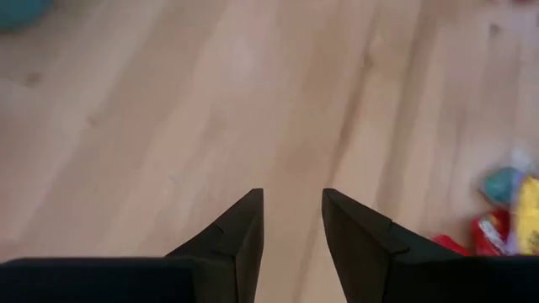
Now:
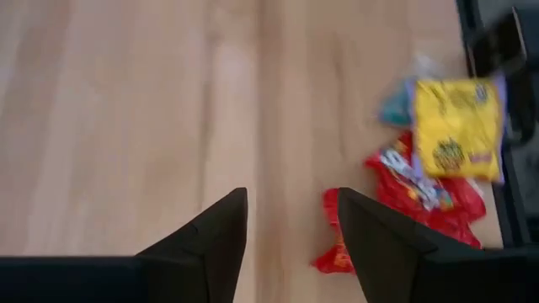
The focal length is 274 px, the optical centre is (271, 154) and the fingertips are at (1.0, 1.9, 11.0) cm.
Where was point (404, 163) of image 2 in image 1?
[496, 235]
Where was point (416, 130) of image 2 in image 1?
[517, 215]
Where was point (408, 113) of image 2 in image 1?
[510, 197]
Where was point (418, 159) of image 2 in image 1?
[515, 239]
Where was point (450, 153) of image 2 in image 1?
out of view
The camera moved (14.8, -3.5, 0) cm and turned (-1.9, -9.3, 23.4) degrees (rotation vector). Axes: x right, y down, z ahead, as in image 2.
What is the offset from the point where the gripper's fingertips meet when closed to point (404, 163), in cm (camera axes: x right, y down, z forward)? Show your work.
Same point in image 1: (496, 235)
Lens distortion: small
With the camera's turn undone = (496, 235) rotated by (1.9, 9.3, -23.4) degrees = (596, 117)
Shift in x = 596 - 404 = 192 px
Pixels from centre = 596 - 271 = 325 px
Depth = (focal length * move right - pixels from centre * move ahead) / shift = (274 * 14.8 - 325 * 0) / 192 = (4055.2 - 0) / 192 = 4055.2 / 192 = 21.1 cm
Right of the camera = (x - centre x) * depth / focal length = (404 - 271) * 21.1 / 274 = 10.2 cm
Down from the camera = (y - centre y) * depth / focal length = (163 - 154) * 21.1 / 274 = 0.7 cm
Offset = (right, down, depth) - fingertips = (10.2, 0.7, 21.1) - (1.0, 1.9, 11.0) = (9.2, -1.2, 10.1) cm
Between the fingers? no
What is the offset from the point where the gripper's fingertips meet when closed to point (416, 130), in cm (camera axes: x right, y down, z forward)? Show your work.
Same point in image 1: (517, 215)
Lens distortion: small
With the camera's turn undone = (517, 215) rotated by (1.9, 9.3, -23.4) degrees = (614, 84)
Shift in x = 614 - 416 = 198 px
Pixels from centre = 614 - 271 = 343 px
Depth = (focal length * move right - pixels from centre * move ahead) / shift = (274 * 14.8 - 343 * 0) / 198 = (4055.2 - 0) / 198 = 4055.2 / 198 = 20.5 cm
Right of the camera = (x - centre x) * depth / focal length = (416 - 271) * 20.5 / 274 = 10.8 cm
Down from the camera = (y - centre y) * depth / focal length = (130 - 154) * 20.5 / 274 = -1.8 cm
Offset = (right, down, depth) - fingertips = (10.8, -1.8, 20.5) - (1.0, 1.9, 11.0) = (9.8, -3.7, 9.5) cm
Between the fingers? no
